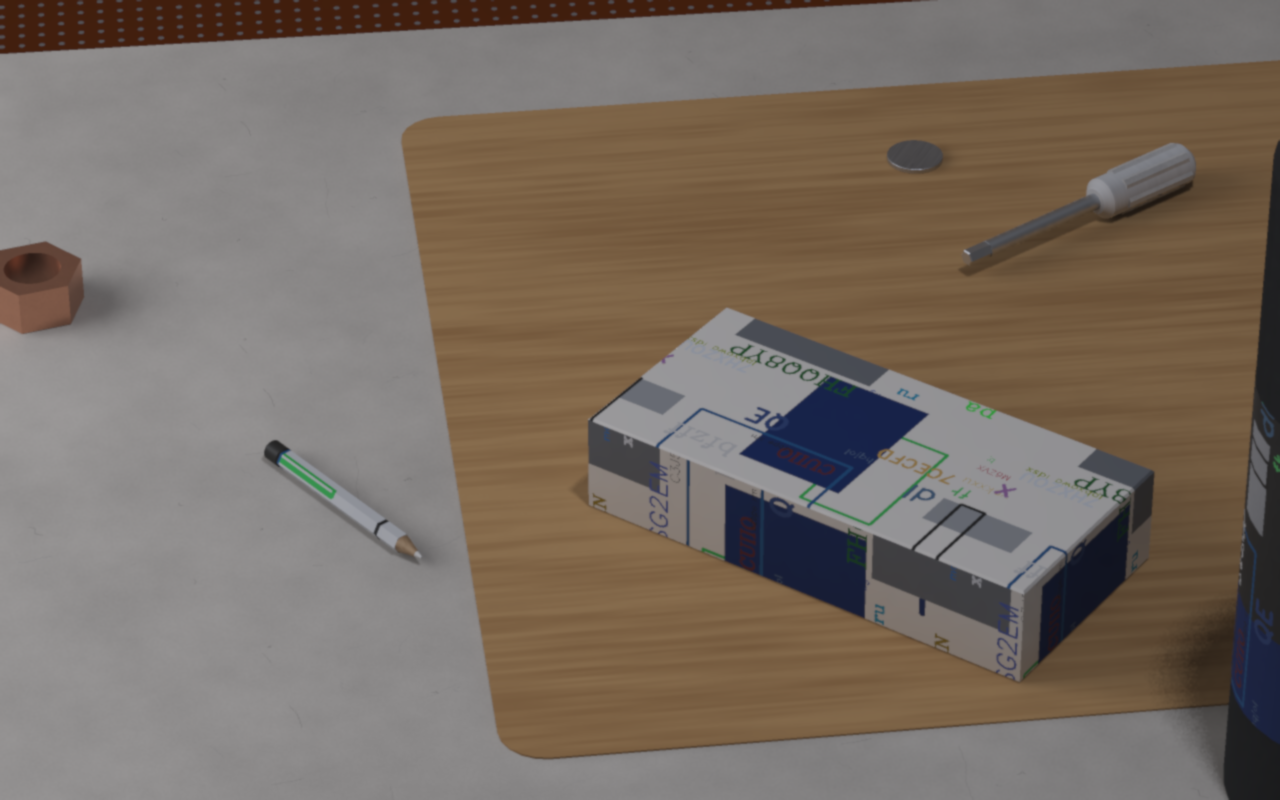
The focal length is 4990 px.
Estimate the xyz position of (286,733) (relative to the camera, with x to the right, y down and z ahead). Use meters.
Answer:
(-0.115, 0.109, 1.626)

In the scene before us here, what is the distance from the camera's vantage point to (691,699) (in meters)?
1.64

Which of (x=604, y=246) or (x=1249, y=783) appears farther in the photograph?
(x=604, y=246)

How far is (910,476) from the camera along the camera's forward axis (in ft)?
5.50

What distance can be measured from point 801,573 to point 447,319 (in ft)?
0.69

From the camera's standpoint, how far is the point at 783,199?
1.89 meters

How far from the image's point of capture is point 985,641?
64.77 inches

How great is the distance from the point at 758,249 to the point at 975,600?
26.3 cm

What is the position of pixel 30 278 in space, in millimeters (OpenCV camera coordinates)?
(-225, -45, 1838)

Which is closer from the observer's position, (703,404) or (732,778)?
(732,778)

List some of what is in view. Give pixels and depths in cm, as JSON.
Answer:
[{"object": "box", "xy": [872, 491], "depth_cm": 167.1}, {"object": "pencil", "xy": [340, 498], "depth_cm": 172.3}]

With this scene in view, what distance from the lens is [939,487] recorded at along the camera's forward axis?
5.487 feet

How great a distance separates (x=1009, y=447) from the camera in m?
1.69

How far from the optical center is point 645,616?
1.68 metres

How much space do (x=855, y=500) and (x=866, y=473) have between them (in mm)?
16

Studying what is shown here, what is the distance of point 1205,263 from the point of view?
185.4cm

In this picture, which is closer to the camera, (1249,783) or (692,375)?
(1249,783)

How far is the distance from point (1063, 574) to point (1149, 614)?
0.152 ft
